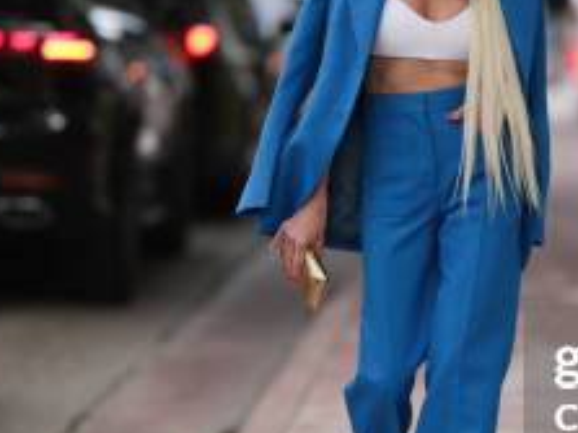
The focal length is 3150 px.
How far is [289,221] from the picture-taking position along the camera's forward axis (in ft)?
22.7

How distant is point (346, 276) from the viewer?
52.3ft

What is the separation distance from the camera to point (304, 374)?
38.9 feet

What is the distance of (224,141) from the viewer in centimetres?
1849

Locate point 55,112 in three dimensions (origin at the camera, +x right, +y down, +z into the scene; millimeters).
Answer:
(-993, -442, 13463)

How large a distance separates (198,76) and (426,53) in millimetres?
11015

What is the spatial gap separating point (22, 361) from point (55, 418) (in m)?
1.46

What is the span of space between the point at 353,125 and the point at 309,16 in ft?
0.84

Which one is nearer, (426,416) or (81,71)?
(426,416)

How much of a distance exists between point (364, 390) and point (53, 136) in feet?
22.0

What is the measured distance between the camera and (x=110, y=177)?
13.9m

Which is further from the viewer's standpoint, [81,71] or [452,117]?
[81,71]

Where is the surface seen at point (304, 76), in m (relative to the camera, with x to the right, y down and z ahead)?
(0.03, -0.31, 6.92)

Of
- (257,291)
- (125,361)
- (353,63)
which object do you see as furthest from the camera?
(257,291)

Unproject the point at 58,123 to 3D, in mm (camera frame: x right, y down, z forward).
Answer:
(-983, -398, 13479)

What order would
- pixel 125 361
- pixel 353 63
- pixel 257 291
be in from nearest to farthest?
pixel 353 63
pixel 125 361
pixel 257 291

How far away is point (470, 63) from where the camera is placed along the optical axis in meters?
6.76

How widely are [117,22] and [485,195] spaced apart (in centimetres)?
793

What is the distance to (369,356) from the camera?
690 cm

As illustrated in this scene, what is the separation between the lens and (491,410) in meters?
6.85

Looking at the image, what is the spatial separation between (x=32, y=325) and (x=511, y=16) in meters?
7.16

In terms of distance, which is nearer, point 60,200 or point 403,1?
point 403,1

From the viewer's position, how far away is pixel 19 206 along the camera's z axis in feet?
44.5
